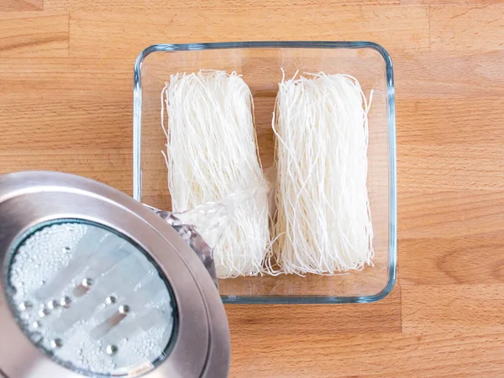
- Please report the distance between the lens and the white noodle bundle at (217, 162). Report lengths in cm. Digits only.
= 67.1
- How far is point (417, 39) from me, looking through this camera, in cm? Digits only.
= 73.5
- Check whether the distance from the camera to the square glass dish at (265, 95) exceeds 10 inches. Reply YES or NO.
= YES
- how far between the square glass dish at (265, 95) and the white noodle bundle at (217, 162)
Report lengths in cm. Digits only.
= 7.2
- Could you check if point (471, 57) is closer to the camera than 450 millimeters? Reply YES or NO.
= NO
